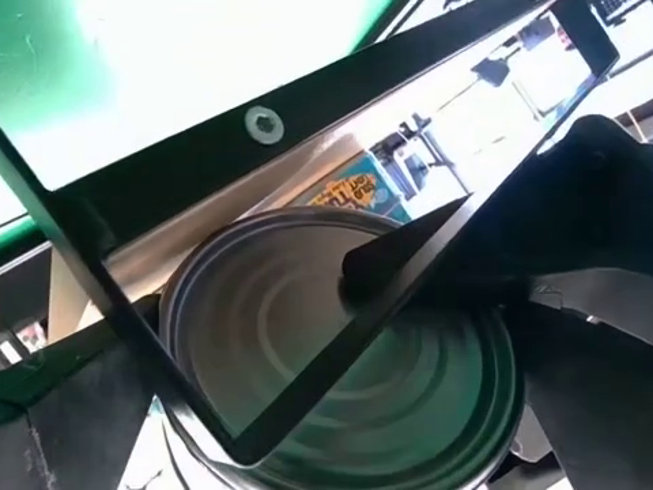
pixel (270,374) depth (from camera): 0.086 meters.
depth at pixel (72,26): 0.195 meters.
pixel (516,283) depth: 0.117 meters.
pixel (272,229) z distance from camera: 0.106 meters.
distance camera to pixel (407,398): 0.091 meters.
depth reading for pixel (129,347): 0.081 meters.
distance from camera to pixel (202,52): 0.283 meters.
